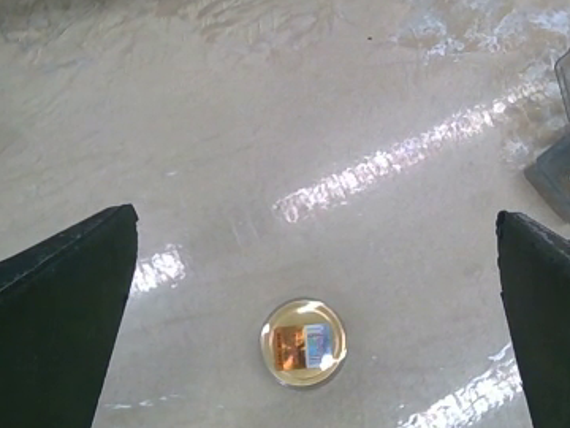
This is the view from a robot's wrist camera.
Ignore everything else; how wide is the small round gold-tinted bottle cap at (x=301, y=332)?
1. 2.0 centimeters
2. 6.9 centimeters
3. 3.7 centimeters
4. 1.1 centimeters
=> 3
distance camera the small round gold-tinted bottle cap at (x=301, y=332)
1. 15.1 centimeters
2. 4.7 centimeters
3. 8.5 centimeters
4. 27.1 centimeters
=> 4
